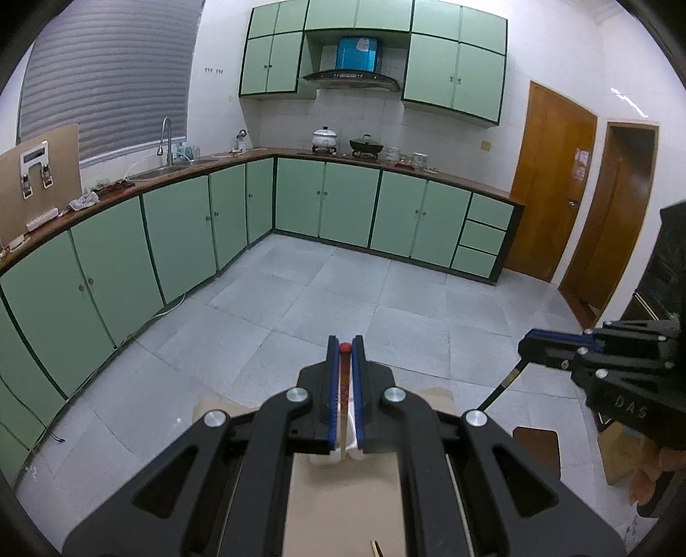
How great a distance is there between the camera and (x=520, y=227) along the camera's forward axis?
225.8 cm

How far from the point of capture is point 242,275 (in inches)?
71.74

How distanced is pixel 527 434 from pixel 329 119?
285.3cm

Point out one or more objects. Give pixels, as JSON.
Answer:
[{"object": "white holder", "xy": [329, 458]}, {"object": "black chopstick", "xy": [500, 392]}, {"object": "red-topped chopstick", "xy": [344, 377]}]

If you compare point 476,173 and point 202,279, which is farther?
point 476,173

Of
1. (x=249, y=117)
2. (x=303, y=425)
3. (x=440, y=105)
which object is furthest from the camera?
(x=249, y=117)

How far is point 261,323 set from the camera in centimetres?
143.8

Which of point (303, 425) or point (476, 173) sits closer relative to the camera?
point (303, 425)

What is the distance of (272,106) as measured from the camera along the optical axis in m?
2.334

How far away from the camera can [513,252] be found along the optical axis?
240.4 centimetres

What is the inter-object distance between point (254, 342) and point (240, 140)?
1.970 meters

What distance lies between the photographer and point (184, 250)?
4.558 ft

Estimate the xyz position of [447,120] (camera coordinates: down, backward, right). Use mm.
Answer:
(-1497, -1986, 959)

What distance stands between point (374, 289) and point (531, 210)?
6.181ft

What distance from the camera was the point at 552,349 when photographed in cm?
12.5

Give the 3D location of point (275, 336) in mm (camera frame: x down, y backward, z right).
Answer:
(298, -1367, -374)

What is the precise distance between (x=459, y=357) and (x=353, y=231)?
4.520 feet

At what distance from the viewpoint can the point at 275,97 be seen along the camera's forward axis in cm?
213.6
